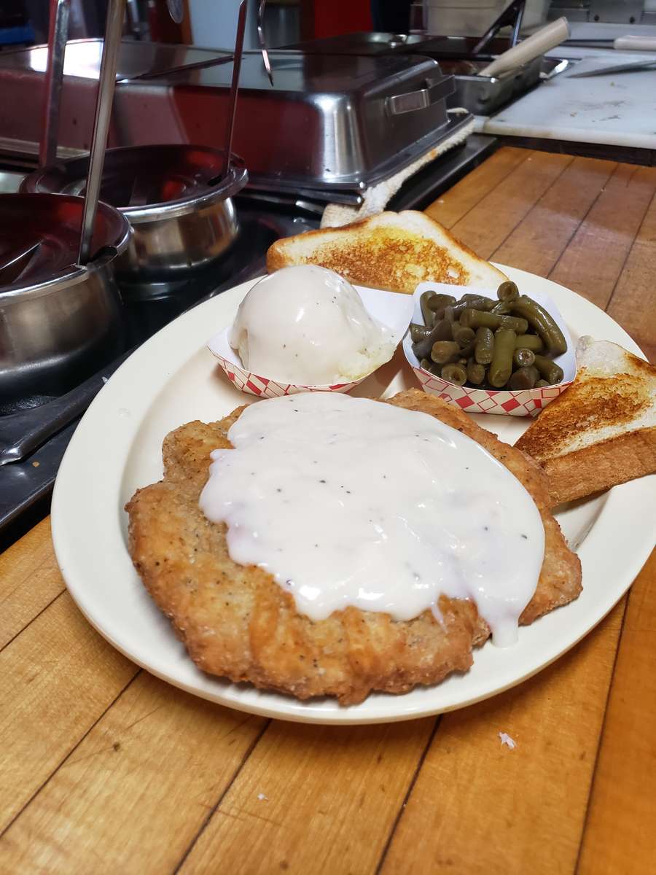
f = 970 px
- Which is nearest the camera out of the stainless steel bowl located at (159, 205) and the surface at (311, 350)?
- the surface at (311, 350)
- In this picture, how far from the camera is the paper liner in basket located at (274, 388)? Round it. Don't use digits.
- forty-nine centimetres
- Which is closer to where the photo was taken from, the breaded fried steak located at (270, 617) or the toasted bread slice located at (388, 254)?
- the breaded fried steak
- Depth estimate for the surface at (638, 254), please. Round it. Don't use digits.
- sixty-seven centimetres
